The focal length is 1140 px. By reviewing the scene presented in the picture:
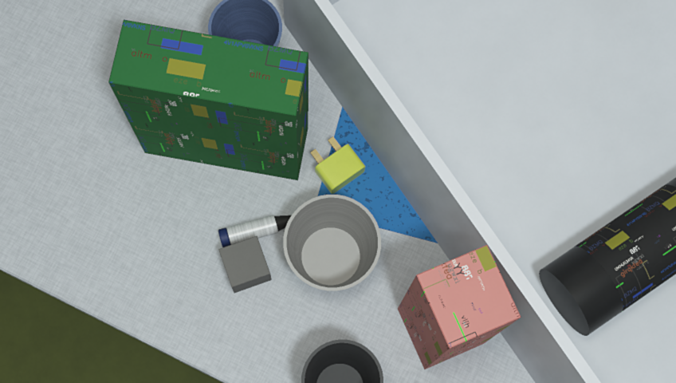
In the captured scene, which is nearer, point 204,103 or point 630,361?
point 204,103

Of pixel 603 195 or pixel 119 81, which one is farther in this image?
pixel 603 195

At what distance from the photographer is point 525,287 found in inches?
37.71

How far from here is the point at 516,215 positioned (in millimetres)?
1144

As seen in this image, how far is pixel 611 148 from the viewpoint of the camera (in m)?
1.164

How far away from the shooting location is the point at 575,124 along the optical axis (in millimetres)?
1169

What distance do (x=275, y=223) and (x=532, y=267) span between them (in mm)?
260

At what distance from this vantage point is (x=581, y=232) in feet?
3.746

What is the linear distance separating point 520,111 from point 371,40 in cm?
17.2

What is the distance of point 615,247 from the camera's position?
3.491 feet

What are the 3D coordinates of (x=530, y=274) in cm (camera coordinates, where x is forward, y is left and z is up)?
(113.0, -19.1, -8.3)

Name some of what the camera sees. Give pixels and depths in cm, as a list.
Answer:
- plug [338, 167]: 112.7 cm
- cube [245, 264]: 108.9 cm
- box [213, 98]: 94.0 cm
- cup [332, 242]: 113.2 cm

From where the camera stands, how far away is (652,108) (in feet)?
3.855

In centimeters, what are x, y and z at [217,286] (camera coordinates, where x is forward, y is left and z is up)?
(112.2, 11.9, -9.4)

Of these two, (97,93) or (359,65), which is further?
(97,93)

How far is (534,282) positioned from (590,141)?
6.24 inches

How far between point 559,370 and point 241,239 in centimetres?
33.2

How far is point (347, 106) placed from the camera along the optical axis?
3.766 feet
